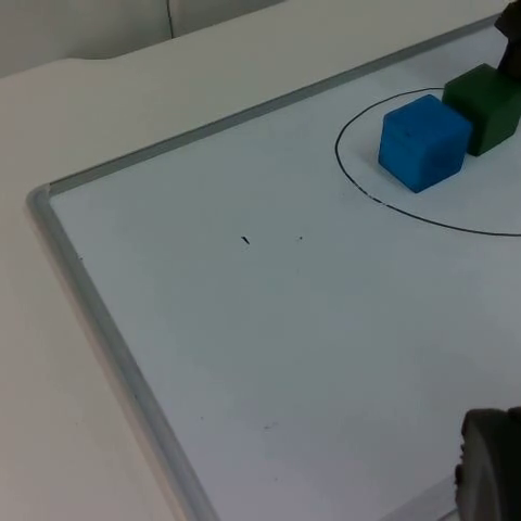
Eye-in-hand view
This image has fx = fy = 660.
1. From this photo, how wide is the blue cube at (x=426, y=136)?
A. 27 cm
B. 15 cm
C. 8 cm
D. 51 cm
C
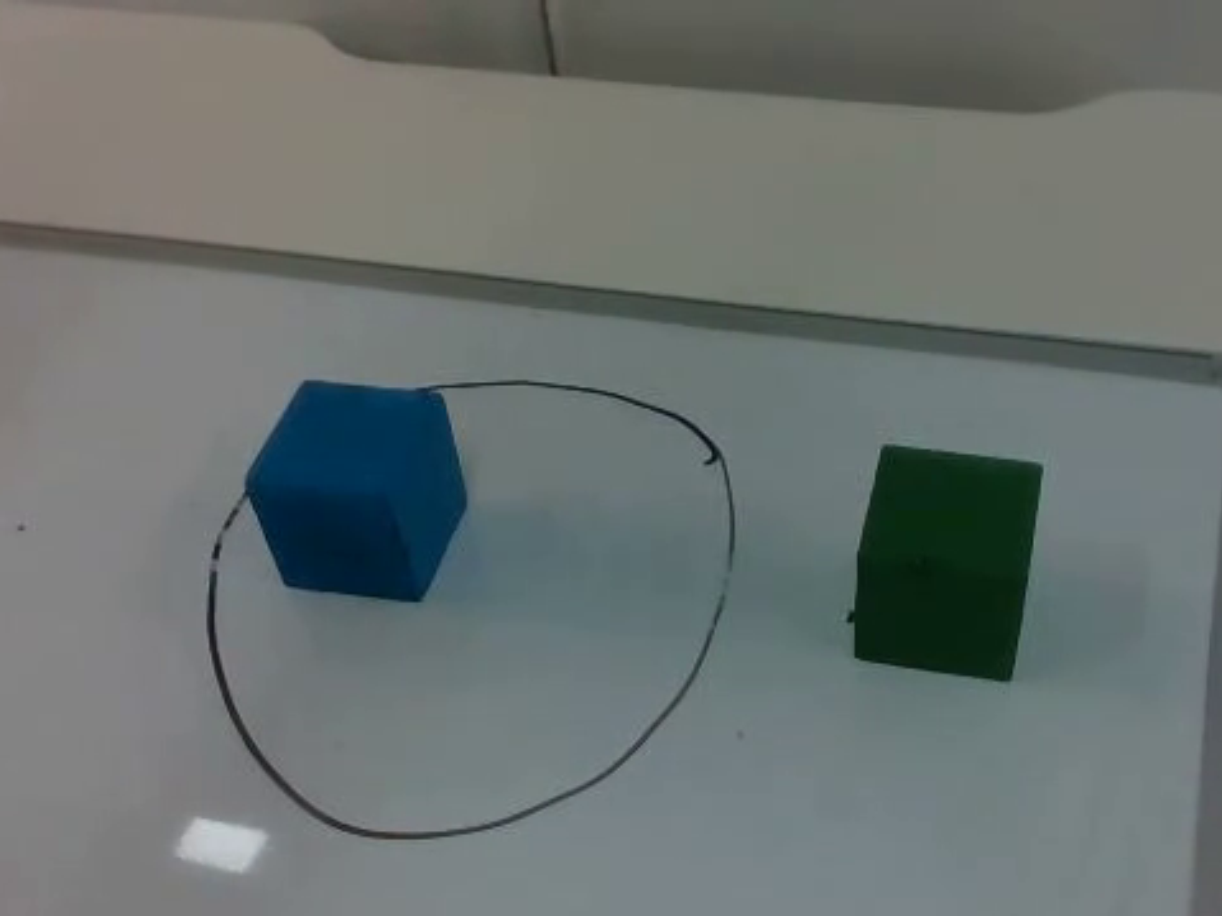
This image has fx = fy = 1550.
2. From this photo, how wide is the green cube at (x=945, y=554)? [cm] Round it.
5 cm
